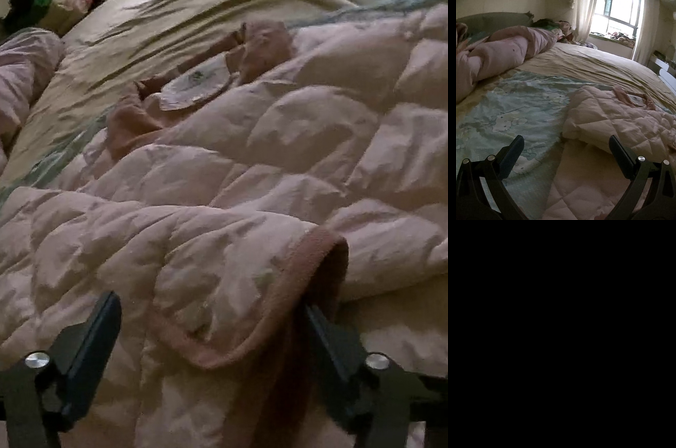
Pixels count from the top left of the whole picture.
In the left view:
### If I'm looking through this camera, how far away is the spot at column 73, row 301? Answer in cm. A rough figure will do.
18 cm

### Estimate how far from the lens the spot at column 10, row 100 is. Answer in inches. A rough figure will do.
30 in

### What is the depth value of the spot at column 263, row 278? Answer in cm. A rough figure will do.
12 cm

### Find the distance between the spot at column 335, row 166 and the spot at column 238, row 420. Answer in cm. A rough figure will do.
14 cm

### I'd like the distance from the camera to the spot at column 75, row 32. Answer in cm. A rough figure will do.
119 cm

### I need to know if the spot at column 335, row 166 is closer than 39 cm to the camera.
Yes

